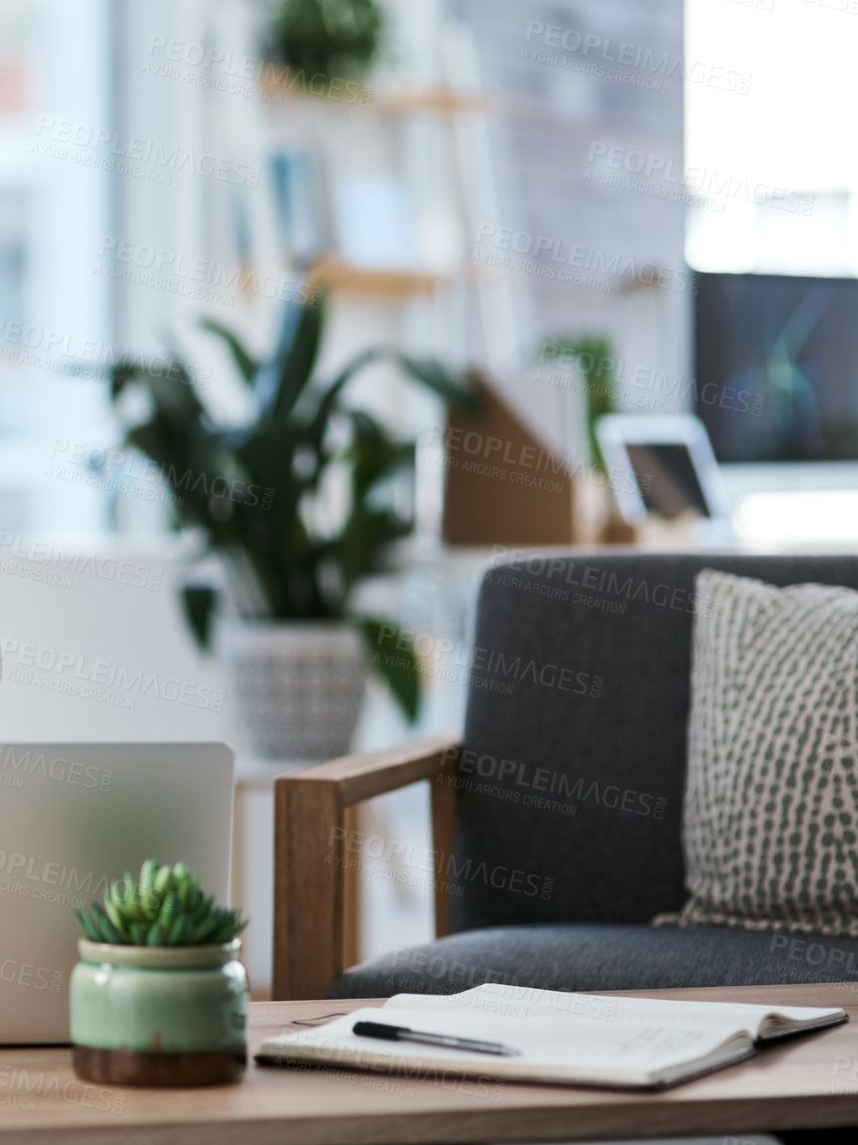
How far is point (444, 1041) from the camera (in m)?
2.65
